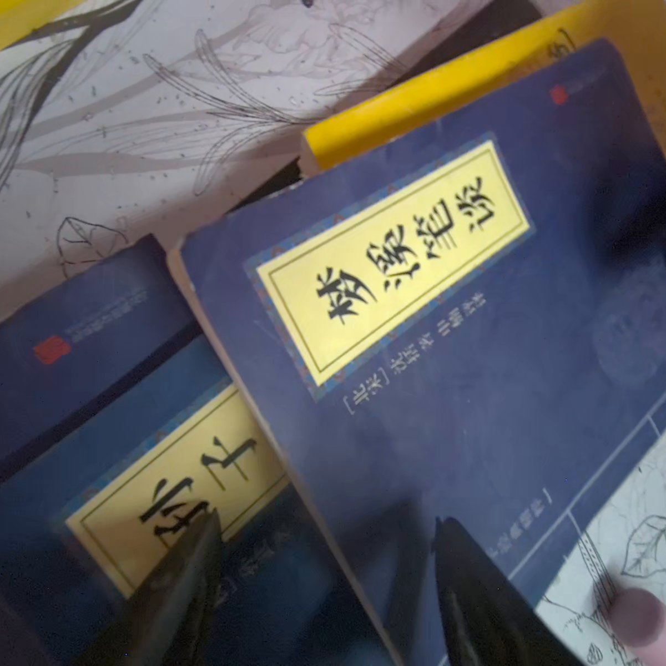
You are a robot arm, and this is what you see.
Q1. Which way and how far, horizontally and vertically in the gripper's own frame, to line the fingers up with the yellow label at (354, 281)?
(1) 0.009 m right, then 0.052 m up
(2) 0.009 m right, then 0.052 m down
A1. (1) 0.009 m right, then 0.052 m up

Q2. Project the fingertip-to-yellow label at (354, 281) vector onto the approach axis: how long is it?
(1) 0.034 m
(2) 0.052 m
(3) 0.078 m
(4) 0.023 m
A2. (1) 0.034 m

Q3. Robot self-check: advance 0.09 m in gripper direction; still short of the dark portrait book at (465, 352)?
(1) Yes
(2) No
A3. (2) No

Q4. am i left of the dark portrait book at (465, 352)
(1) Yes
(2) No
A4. (1) Yes

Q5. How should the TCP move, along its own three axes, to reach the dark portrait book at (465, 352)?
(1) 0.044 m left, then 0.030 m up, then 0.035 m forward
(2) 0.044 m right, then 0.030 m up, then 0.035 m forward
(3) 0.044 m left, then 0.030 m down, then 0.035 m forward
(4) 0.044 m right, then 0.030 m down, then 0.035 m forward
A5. (2) 0.044 m right, then 0.030 m up, then 0.035 m forward

